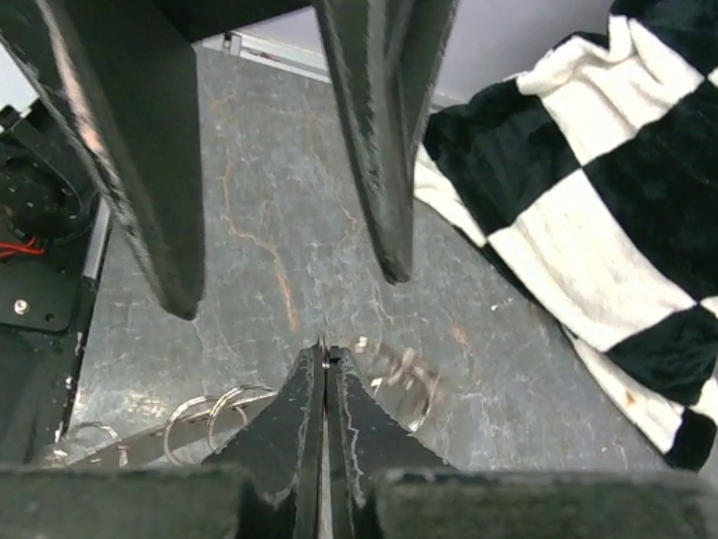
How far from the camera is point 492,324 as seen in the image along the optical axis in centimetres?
61.1

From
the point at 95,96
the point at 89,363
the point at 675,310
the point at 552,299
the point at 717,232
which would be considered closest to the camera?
the point at 95,96

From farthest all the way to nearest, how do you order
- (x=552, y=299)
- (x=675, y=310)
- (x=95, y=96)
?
(x=552, y=299)
(x=675, y=310)
(x=95, y=96)

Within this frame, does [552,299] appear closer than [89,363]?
No

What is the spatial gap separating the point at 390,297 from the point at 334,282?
0.059 m

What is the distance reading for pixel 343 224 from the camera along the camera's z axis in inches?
23.26

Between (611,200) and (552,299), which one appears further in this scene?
(552,299)

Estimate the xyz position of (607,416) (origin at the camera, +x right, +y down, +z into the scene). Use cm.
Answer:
(25.5, 15.2, 62.2)

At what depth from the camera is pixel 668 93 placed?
507 millimetres

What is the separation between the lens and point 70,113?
4.46 inches

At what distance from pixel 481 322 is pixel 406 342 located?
9.0 cm

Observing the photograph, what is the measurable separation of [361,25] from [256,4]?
66 mm

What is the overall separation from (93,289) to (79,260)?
1.00 inches

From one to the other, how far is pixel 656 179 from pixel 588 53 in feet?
0.442

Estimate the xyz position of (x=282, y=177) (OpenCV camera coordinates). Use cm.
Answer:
(-7.5, -8.9, 58.6)

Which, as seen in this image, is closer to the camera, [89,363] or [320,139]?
[89,363]

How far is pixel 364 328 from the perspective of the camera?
0.552 meters

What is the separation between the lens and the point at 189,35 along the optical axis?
0.530 ft

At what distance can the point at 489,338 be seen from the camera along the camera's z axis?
60.4 centimetres

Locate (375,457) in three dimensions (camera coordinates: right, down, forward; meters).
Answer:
(0.002, 0.026, 0.081)

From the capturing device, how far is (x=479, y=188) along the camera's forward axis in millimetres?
632

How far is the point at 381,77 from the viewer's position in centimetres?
10.7

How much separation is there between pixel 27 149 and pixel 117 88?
0.274 meters
